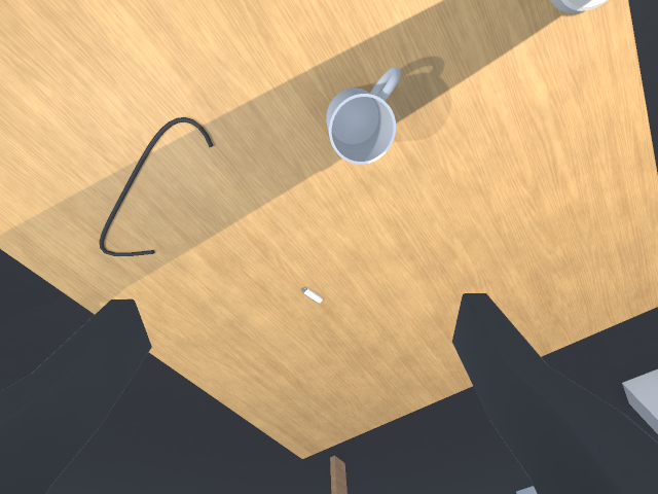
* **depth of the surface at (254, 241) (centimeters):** 52.6
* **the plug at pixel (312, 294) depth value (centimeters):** 57.6
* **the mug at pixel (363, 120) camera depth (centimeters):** 43.6
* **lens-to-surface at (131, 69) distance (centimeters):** 40.0
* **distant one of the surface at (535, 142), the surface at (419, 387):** surface at (419, 387)
